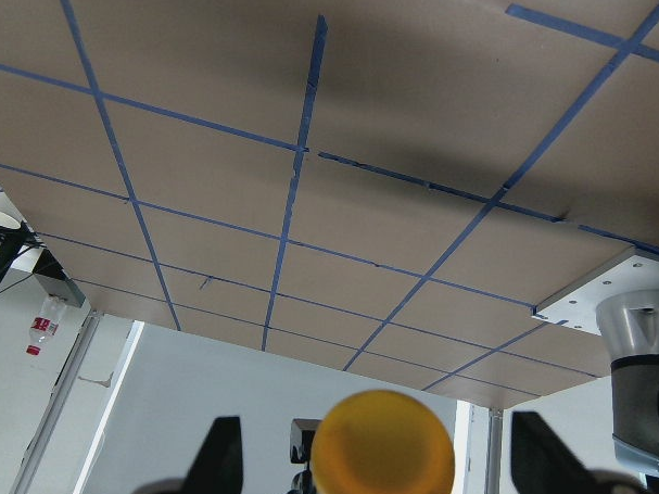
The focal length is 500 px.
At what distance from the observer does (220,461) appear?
0.441ft

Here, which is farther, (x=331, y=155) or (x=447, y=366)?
(x=447, y=366)

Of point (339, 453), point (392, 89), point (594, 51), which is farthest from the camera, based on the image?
point (392, 89)

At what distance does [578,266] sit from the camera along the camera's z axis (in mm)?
696

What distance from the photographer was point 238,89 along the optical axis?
1.730 ft

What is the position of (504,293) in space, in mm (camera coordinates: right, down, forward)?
(283, 76, 813)

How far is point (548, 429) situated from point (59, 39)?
56.9cm

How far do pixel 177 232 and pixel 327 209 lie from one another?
11.98 inches

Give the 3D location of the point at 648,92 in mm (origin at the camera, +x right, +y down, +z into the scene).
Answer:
(273, -132, 427)

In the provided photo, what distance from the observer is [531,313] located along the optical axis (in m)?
0.858

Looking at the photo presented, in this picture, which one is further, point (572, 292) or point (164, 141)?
point (572, 292)

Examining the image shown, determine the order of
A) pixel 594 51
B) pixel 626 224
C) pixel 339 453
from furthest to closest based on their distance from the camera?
pixel 626 224, pixel 594 51, pixel 339 453

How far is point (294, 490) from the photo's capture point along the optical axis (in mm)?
245

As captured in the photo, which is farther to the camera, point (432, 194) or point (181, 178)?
point (181, 178)

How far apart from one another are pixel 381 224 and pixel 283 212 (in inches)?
5.57

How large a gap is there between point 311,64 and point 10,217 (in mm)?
805

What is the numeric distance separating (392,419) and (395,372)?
1274 millimetres

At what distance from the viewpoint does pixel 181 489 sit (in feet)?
0.367

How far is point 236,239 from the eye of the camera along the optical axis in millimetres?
838

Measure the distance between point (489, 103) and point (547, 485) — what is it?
16.07 inches

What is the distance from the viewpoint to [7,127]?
2.223 ft

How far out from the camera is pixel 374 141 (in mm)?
554

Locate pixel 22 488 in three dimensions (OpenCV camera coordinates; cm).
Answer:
(-78.2, 61.4, 128.2)
